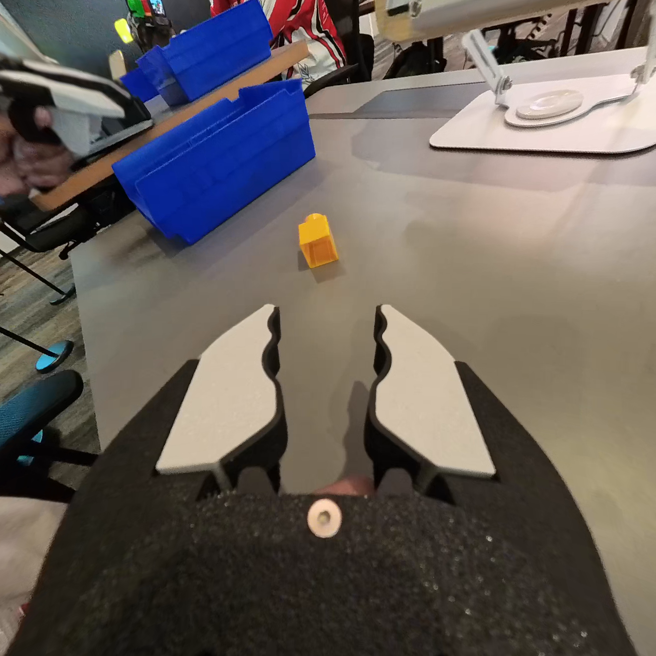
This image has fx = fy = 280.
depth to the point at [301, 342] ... 9 in.
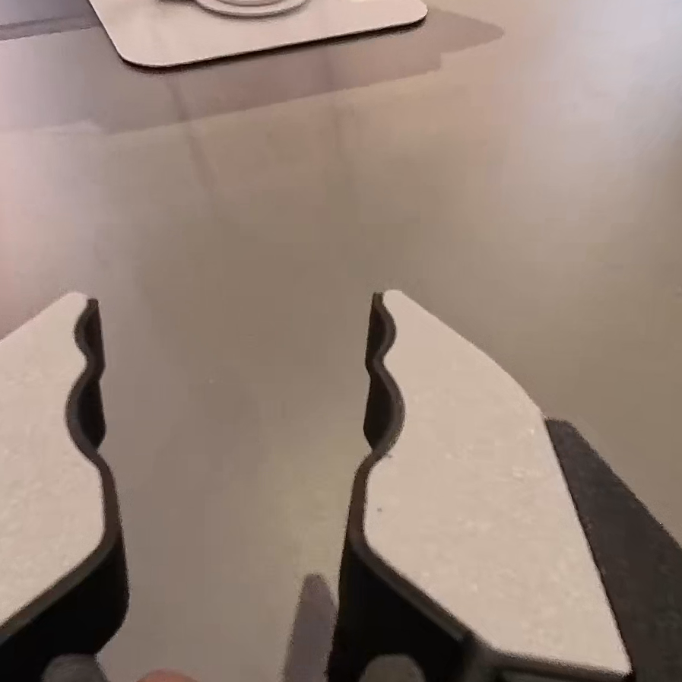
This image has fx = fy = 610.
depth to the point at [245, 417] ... 8 in.
